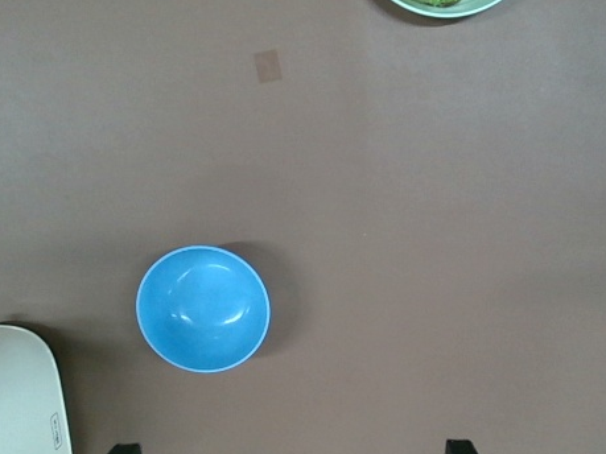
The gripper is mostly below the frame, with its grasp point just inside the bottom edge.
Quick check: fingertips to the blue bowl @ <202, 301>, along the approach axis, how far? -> 397 millimetres along the approach axis.
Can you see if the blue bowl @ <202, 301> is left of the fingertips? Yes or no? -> yes
